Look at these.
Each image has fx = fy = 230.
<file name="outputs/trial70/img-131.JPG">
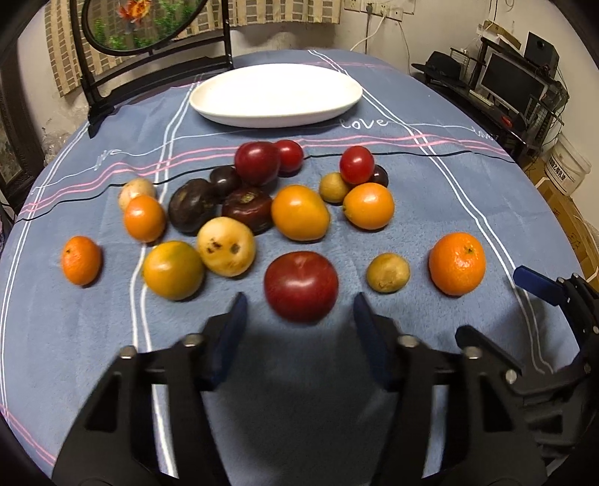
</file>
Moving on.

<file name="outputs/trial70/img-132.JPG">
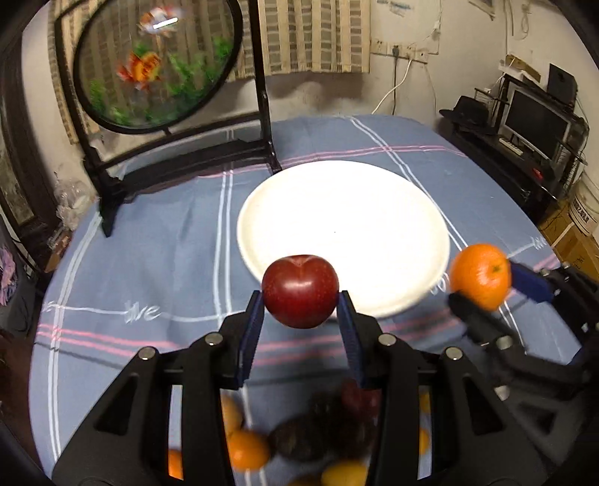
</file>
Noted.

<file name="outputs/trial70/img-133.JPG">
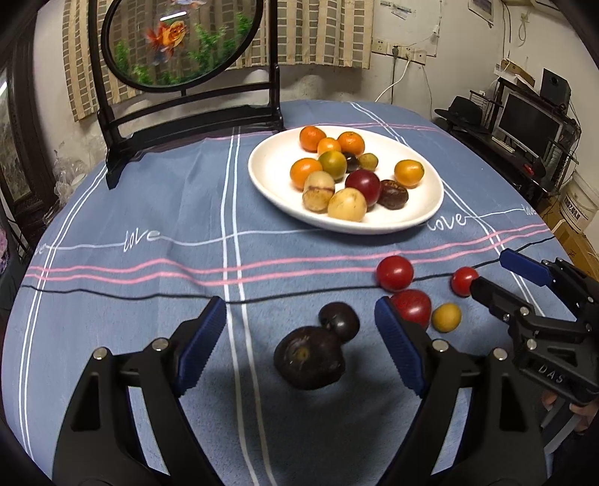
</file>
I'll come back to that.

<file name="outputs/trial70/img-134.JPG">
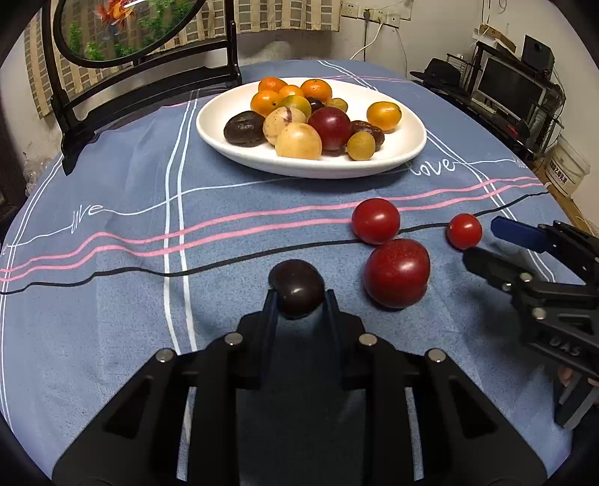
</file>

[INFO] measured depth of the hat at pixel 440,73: 759 millimeters.
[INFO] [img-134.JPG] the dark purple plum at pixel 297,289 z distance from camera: 113 millimeters.
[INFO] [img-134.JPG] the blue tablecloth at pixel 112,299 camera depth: 115 millimeters.
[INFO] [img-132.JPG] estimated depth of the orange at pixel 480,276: 97 millimeters.
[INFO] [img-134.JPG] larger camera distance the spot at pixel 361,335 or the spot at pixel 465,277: The spot at pixel 465,277.
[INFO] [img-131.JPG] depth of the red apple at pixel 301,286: 111 millimeters.
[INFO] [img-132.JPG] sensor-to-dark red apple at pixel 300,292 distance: 106 millimeters.
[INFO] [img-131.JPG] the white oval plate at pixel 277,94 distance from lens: 317 millimeters.
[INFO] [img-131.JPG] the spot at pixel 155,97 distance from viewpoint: 361 millimeters.
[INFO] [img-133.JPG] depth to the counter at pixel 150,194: 280 millimeters.
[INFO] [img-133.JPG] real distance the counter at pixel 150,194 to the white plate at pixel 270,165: 182 millimeters.
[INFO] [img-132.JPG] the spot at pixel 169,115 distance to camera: 295 millimeters.
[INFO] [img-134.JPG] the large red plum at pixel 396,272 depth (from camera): 107 millimeters.
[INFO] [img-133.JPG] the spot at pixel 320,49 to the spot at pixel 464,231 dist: 857 millimeters.
